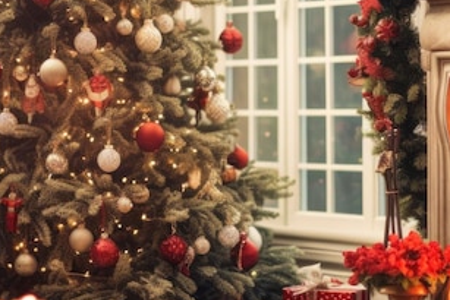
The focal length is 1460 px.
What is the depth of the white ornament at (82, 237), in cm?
565.6
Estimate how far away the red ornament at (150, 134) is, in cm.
569.7
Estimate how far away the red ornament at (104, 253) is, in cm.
560.2
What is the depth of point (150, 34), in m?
5.781
